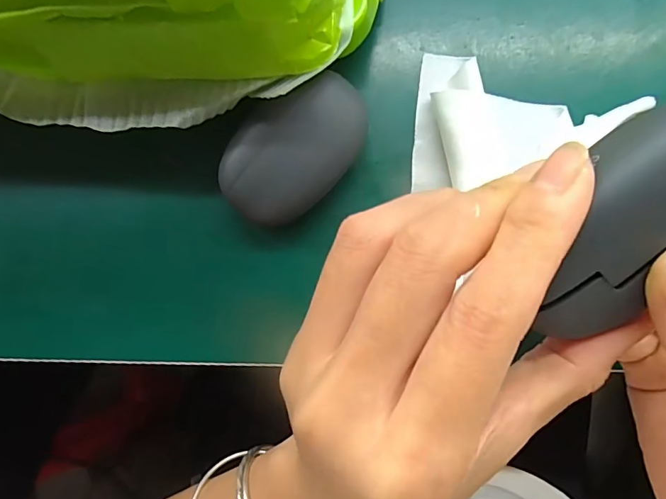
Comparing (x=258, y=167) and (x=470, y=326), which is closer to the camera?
(x=470, y=326)

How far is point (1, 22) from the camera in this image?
149mm

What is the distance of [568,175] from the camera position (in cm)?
10.4

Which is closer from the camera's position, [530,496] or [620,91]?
[620,91]

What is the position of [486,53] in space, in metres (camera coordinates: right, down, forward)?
(0.067, -0.085, 0.197)

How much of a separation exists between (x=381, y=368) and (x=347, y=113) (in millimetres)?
116

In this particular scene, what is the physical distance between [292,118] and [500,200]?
3.83 inches

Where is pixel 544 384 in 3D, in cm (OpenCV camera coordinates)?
(6.3, 4.0, 12.8)

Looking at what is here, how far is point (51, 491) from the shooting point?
1.064 metres

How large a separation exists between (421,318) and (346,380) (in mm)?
23

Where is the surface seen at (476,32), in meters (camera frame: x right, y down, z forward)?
(0.063, -0.094, 0.198)

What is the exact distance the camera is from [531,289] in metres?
0.099

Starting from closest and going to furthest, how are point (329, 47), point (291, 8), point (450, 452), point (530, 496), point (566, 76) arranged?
1. point (450, 452)
2. point (291, 8)
3. point (329, 47)
4. point (566, 76)
5. point (530, 496)

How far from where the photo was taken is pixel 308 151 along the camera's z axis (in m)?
0.181

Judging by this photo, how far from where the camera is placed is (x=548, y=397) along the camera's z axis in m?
0.127

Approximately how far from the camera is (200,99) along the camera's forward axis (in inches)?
6.86

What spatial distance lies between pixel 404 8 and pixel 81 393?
0.565m

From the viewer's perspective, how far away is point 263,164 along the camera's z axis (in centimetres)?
18.0

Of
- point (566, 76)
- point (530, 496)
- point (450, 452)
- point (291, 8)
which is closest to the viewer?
point (450, 452)

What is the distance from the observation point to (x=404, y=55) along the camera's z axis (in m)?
0.200

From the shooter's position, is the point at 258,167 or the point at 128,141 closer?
the point at 258,167

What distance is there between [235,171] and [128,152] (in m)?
0.119

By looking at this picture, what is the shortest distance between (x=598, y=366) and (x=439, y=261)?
0.064m
